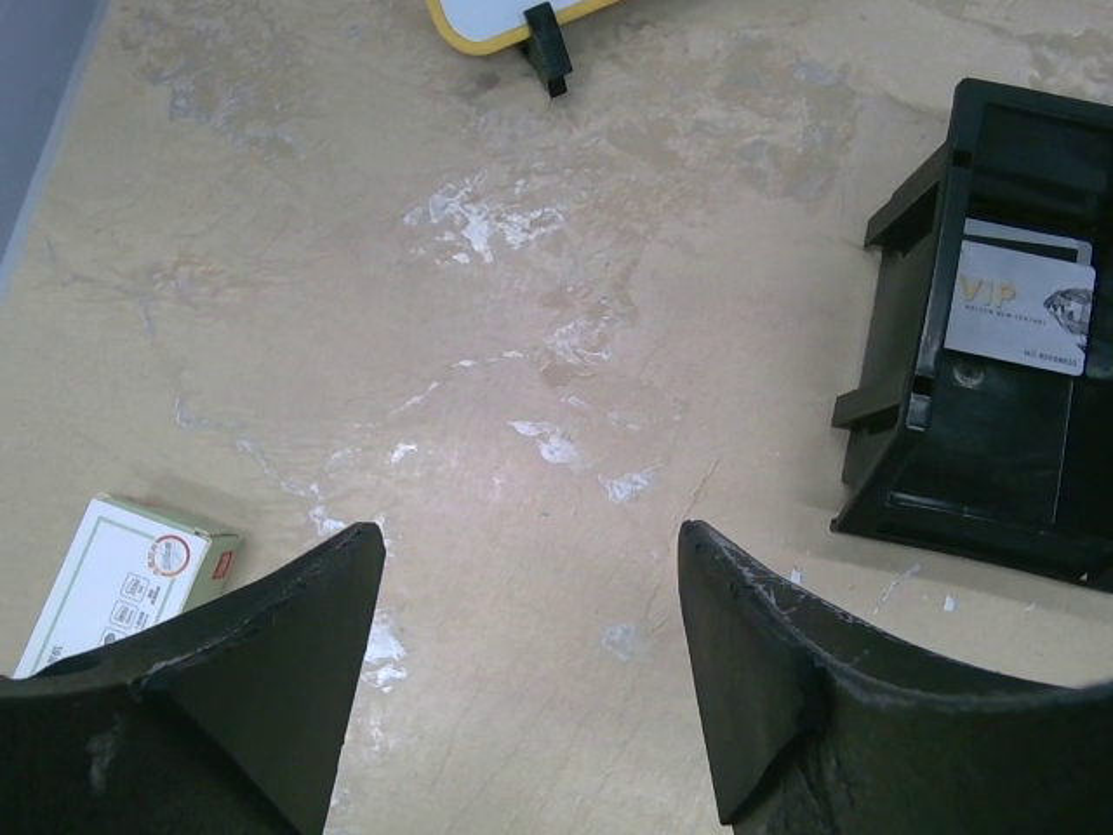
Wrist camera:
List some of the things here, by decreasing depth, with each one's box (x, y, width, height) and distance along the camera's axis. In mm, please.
- silver VIP card: [944, 240, 152, 136], 315 mm
- black plastic tray: [831, 80, 282, 506], 312 mm
- white cardboard box: [14, 496, 226, 182], 281 mm

